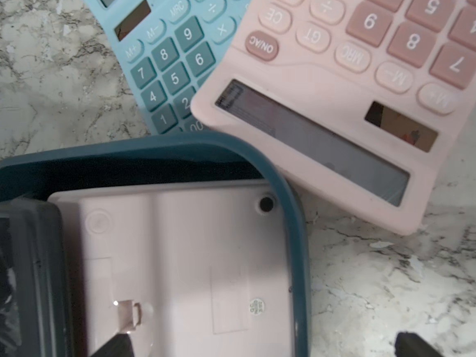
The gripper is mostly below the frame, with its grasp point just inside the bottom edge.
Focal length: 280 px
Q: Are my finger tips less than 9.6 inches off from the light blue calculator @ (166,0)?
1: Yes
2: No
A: 1
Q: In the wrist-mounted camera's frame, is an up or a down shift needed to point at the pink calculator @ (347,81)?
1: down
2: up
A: 2
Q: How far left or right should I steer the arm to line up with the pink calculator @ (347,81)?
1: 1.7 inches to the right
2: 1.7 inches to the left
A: 1
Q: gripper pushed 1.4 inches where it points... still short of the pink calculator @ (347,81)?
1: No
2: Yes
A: 2
